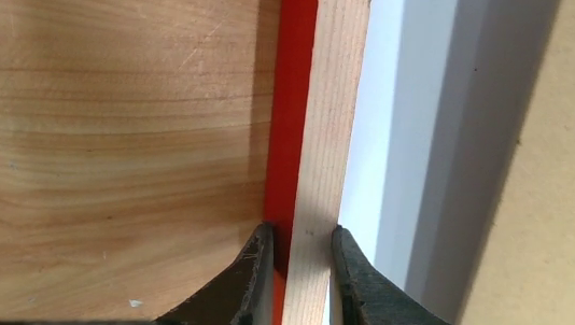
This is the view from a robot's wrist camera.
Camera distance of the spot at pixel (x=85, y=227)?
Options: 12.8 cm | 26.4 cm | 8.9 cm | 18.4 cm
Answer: 12.8 cm
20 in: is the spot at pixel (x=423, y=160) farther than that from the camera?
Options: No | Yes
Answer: No
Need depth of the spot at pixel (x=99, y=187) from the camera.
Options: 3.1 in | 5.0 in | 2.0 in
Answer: 5.0 in
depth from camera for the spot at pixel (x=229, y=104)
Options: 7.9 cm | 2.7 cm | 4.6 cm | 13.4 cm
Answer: 13.4 cm
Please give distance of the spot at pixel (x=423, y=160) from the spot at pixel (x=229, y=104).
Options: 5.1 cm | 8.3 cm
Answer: 8.3 cm
